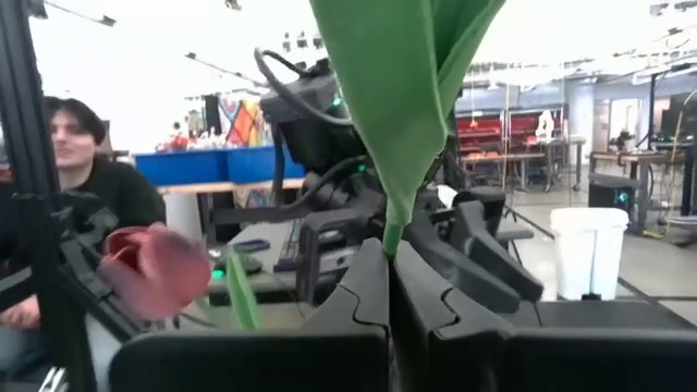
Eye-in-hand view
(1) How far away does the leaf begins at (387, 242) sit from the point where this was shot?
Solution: 9.9cm.
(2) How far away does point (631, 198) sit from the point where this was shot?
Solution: 354.9cm.
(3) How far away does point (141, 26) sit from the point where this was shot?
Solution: 319.8cm.
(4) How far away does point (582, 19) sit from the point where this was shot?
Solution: 406.2cm.
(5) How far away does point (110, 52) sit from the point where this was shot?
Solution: 317.4cm.
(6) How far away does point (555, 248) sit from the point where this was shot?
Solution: 264.8cm.
